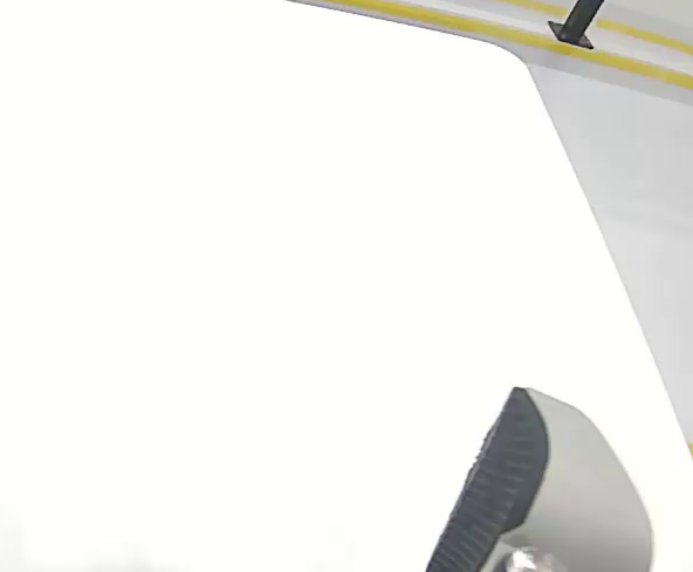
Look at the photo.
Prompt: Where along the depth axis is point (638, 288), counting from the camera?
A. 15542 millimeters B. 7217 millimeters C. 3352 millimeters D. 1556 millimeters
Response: D

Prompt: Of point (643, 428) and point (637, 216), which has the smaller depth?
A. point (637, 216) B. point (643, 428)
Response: B

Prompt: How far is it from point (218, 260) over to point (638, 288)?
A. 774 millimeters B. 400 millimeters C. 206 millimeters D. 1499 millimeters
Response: D

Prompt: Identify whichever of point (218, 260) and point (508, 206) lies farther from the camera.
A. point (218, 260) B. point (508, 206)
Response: B

